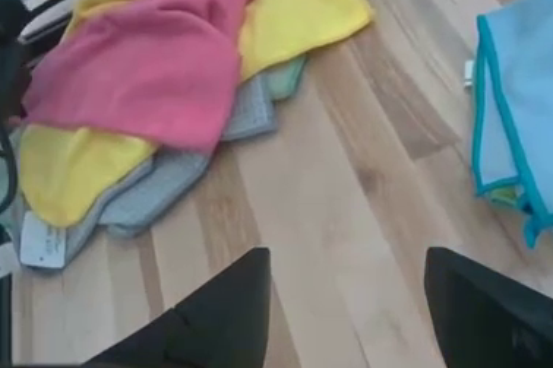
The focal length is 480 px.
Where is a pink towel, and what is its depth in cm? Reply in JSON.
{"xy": [136, 78], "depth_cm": 40.7}
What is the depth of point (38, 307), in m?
0.403
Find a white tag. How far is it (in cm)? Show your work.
Pixel: (43, 253)
Edges: (41, 265), (45, 222)
Span in pixels = √((45 − 41)² + (265 − 222)²) = 43 px
True span ≈ 3.8 cm
Distance from the camera = focal length × true span ÷ span in pixels = 480 × 3.8 ÷ 43 = 42.4 cm
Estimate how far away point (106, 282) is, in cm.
39.5
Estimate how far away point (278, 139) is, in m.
0.411
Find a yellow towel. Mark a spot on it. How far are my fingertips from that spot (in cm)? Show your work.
Where the fingertips would meet: at (348, 262), depth ≈ 10.9 cm
Yellow towel: at (306, 12), depth ≈ 44.6 cm
Ahead = object depth − fingertip depth = 44.6 − 10.9 = 33.7 cm
Right of the fingertips ≈ -0.7 cm
Down from the fingertips ≈ -17.8 cm
Total distance = √(ahead² + right² + down²) = √(33.7² + (-0.7)² + (-17.8)²) = 38.1 cm
